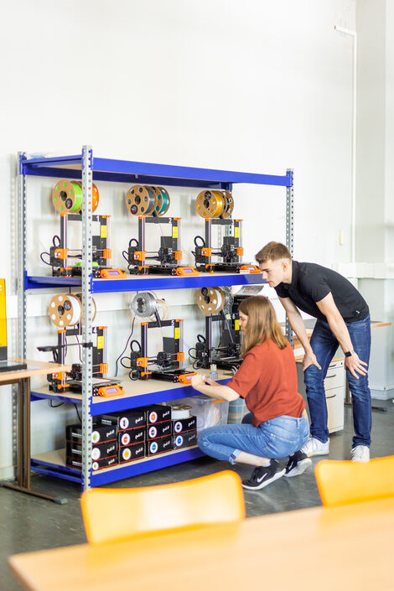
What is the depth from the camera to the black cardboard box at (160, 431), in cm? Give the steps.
Opposite edges: (146, 433), (172, 427)
Real size parallel to the image plane ≈ 16.8 cm
Apparent size = √((172 - 146)² + (433 - 427)²) = 27 px
Focal length ≈ 750 px
Depth = focal length × real size / apparent size = 750 × 16.8 / 27 = 466.7 cm
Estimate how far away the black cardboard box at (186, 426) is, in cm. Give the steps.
Opposite edges: (172, 428), (196, 422)
Real size parallel to the image plane ≈ 16.3 cm
Apparent size = √((196 - 172)² + (428 - 422)²) = 25 px
Depth = focal length × real size / apparent size = 750 × 16.3 / 25 = 489.0 cm
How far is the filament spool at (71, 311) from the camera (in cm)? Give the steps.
Opposite edges: (47, 311), (96, 311)
Real size parallel to the image plane ≈ 27.9 cm
Apparent size = 96 - 47 = 49 px
Depth = focal length × real size / apparent size = 750 × 27.9 / 49 = 427.0 cm
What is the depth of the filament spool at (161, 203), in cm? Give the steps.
Opposite edges: (160, 186), (159, 216)
Real size parallel to the image plane ≈ 19.7 cm
Apparent size = √((160 - 159)² + (216 - 186)²) = 30 px
Depth = focal length × real size / apparent size = 750 × 19.7 / 30 = 492.5 cm
